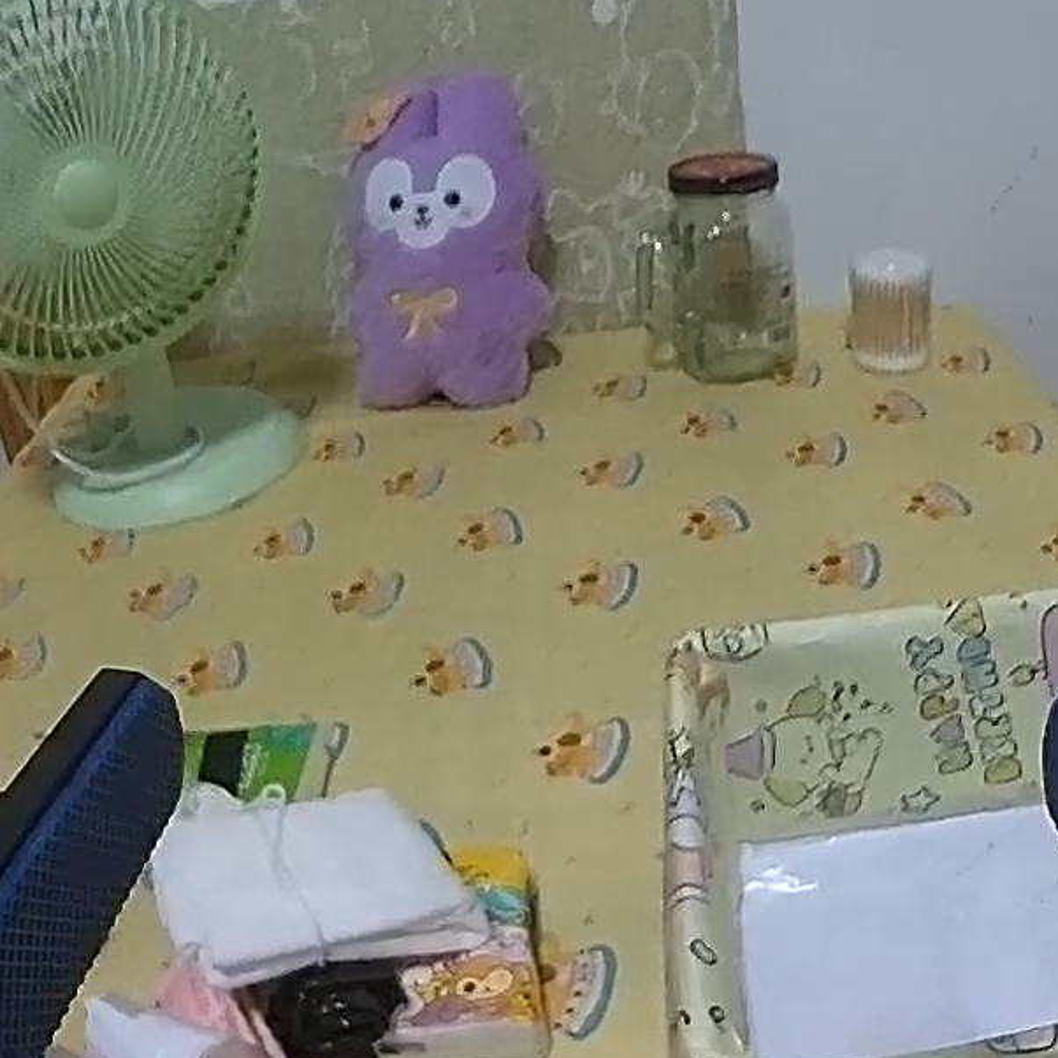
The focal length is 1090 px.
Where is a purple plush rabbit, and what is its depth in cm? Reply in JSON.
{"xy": [447, 306], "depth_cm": 70.2}
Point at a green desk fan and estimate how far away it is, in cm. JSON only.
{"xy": [67, 164], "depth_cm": 48.7}
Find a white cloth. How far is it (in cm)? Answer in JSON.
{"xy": [262, 893], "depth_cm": 27.4}
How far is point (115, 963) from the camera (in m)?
0.316
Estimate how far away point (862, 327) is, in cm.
72.2
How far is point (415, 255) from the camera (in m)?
0.700
